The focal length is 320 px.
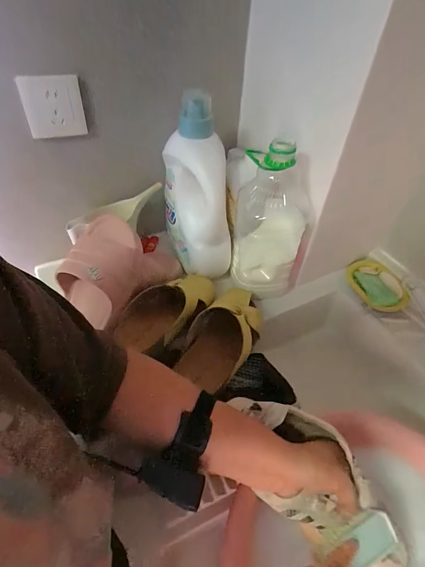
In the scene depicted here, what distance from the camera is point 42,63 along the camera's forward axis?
0.44m

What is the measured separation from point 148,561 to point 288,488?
0.569 ft

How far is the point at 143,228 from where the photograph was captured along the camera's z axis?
72.5cm

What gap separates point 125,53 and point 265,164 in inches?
9.37

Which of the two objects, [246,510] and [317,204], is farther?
[317,204]

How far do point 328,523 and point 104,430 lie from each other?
0.27 meters

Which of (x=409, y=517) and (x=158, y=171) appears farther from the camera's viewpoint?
(x=158, y=171)

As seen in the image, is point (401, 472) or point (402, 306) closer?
point (401, 472)

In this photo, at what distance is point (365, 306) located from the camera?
2.138 feet

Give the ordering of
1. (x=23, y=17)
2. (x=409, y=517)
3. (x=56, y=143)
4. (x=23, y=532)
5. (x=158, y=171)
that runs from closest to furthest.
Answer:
(x=23, y=532)
(x=23, y=17)
(x=409, y=517)
(x=56, y=143)
(x=158, y=171)

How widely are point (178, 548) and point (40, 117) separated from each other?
0.65 metres

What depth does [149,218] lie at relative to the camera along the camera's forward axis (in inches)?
27.85

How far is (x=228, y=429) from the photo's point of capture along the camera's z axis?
0.36 metres

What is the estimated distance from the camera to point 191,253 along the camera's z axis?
0.60m

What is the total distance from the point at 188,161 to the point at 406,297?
0.49 metres

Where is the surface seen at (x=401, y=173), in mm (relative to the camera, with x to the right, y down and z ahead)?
(415, -242, 710)

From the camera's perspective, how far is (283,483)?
0.35 meters

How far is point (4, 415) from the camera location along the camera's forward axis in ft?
0.65

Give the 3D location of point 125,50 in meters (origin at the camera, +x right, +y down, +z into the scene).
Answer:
(-0.113, -0.299, 0.415)

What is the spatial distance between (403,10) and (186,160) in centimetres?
32.7

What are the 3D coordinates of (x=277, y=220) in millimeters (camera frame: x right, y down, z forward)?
(110, -107, 545)

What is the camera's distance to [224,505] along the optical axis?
450mm

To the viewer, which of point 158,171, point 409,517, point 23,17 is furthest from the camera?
point 158,171
